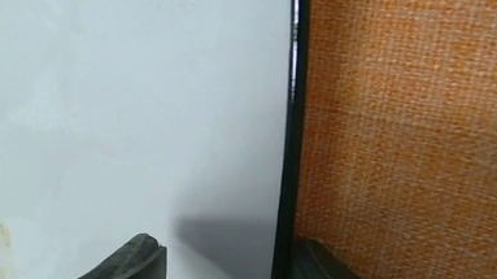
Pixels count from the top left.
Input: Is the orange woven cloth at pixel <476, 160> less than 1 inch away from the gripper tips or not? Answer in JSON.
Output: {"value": false}
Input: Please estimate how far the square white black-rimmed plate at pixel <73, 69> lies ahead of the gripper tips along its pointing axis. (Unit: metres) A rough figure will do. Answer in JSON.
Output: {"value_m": 0.06}
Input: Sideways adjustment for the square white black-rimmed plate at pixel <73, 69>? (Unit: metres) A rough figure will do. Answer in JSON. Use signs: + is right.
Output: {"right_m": -0.05}
